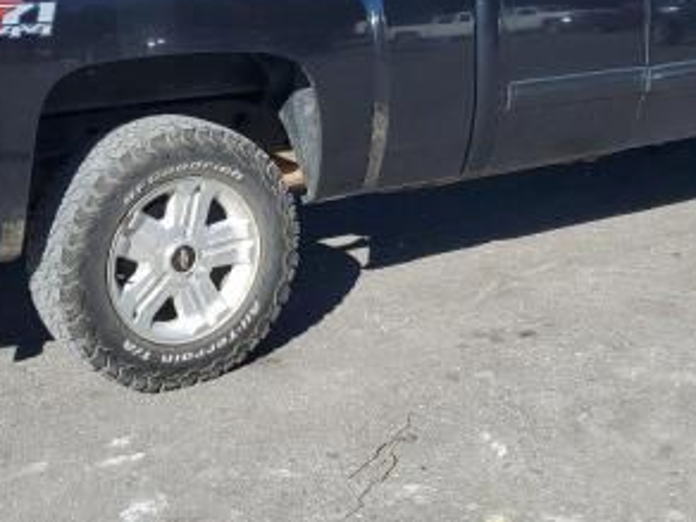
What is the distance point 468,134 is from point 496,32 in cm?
37

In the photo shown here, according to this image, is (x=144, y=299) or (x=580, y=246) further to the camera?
(x=580, y=246)

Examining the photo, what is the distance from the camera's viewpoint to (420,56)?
373 centimetres

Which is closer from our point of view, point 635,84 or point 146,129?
point 146,129

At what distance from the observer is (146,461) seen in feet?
10.6

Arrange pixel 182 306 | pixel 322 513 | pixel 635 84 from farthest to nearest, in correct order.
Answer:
pixel 635 84, pixel 182 306, pixel 322 513

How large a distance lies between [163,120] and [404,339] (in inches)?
45.6

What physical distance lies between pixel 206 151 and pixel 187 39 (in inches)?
14.2

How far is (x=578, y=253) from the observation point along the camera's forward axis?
4.95 metres

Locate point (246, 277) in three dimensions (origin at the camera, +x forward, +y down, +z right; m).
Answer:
(3.67, 0.05, -0.32)

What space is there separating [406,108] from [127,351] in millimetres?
1194

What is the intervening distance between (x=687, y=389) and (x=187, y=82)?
6.06ft

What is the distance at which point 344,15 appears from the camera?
11.6ft

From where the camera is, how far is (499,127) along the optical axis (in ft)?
13.3

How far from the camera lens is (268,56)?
11.6 feet

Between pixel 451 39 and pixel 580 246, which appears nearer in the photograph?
pixel 451 39

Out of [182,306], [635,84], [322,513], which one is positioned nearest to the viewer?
[322,513]

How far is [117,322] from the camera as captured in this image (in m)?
3.44

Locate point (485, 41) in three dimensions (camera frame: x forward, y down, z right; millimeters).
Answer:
(3869, -747, 468)

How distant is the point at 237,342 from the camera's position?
367 centimetres

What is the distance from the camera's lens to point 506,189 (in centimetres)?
594

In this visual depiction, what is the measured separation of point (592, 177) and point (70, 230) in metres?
3.60

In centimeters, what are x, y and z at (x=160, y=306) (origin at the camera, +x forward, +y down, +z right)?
(356, 14, -58)
